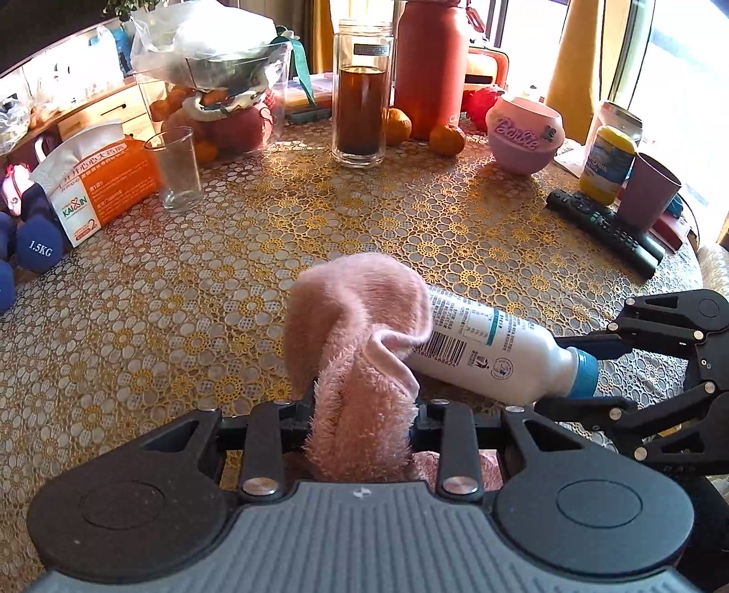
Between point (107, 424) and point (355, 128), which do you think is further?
point (355, 128)

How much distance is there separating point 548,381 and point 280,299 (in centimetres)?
19.0

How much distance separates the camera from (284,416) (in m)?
0.098

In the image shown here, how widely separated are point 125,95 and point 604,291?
5.540ft

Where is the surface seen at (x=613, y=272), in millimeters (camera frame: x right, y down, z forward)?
(275, -35, 296)

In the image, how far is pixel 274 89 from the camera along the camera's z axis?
1.256ft

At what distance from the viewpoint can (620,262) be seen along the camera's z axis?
311 mm

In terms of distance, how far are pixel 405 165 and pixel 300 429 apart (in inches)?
14.82

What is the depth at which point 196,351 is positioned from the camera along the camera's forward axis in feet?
0.710

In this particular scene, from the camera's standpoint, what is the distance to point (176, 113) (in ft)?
1.164

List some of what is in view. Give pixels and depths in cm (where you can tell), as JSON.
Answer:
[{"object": "purple cup", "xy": [647, 192]}, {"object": "pink fluffy towel", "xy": [356, 319], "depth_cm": 13.4}, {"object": "lace-covered table", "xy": [274, 237]}, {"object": "white bottle", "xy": [492, 351], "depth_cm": 16.7}, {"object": "tea bottle", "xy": [362, 91], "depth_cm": 31.8}]

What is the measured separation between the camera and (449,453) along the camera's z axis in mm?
72

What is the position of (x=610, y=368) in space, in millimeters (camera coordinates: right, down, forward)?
(203, 52, 220)

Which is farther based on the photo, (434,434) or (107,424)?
(107,424)

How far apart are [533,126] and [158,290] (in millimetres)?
436

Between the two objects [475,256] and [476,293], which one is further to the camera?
[475,256]

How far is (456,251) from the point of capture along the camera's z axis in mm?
296

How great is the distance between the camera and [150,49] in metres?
0.230
